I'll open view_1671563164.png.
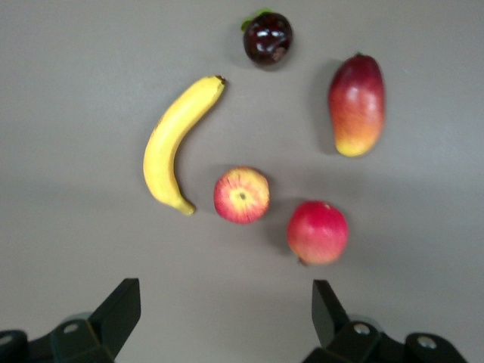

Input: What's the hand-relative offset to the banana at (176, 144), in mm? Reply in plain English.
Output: Should be 80 millimetres to the left, 95 millimetres up and 229 millimetres forward.
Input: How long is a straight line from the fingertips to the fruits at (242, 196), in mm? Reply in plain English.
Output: About 200 millimetres from the fruits at (242, 196).
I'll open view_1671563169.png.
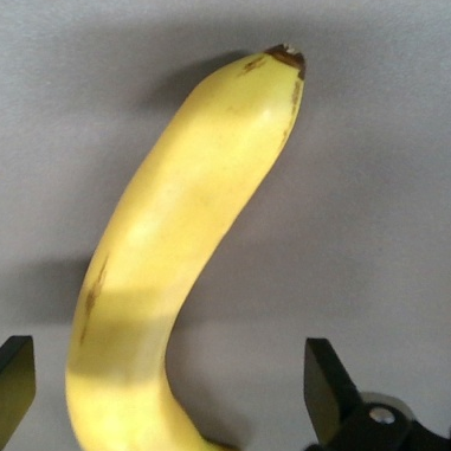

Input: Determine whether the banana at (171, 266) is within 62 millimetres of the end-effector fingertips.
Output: Yes.
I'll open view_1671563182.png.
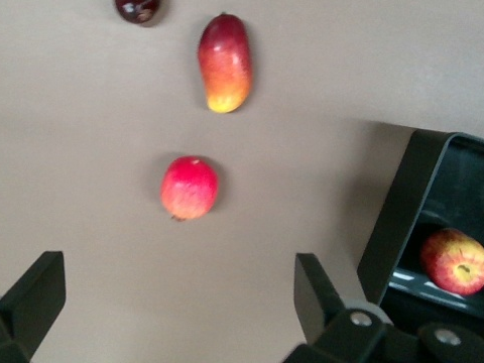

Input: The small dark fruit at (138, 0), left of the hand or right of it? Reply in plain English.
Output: From what I can see, left.
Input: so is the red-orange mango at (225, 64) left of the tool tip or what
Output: No.
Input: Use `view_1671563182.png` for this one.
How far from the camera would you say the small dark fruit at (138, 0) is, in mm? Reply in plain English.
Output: That's 484 millimetres.
